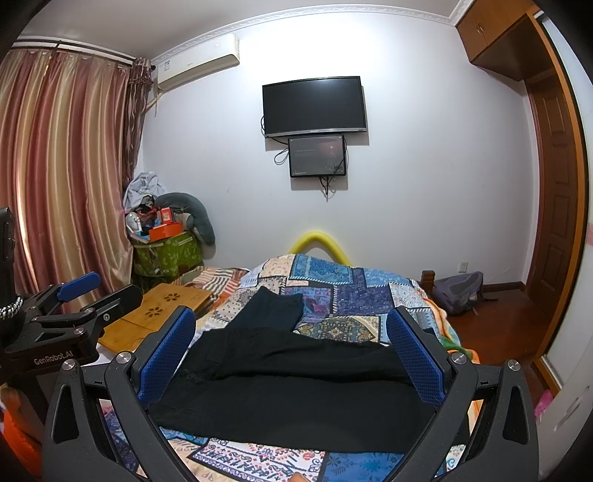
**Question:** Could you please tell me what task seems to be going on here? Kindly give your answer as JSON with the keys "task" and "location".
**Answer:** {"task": "handling or folding a dark garment", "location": "on a bed"}

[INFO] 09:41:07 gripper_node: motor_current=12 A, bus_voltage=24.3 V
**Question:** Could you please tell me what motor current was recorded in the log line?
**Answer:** The motor current was 12 A.

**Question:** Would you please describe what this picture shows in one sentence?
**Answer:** Robotic grippers with blue pads reach over a dark garment laid on a bed with a colourful patchwork-style cover, in a bedroom with striped curtains, wall-mounted screens and an air conditioner.

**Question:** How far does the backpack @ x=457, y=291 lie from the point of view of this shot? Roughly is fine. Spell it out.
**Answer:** one hundred thirty-one centimetres

